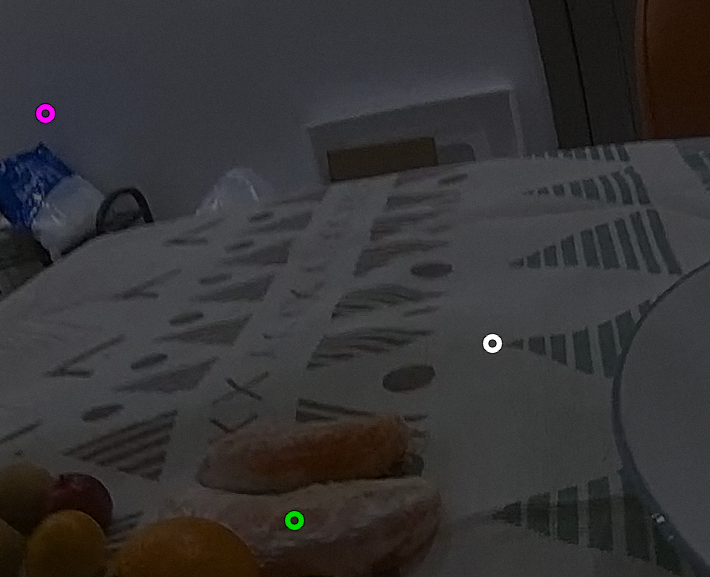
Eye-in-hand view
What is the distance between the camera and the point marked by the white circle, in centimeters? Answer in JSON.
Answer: {"value_cm": 29}
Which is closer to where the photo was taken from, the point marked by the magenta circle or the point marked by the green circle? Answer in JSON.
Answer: {"value": "point marked by the green circle"}
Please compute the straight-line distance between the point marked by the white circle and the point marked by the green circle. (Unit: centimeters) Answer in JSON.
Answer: {"value_cm": 11}
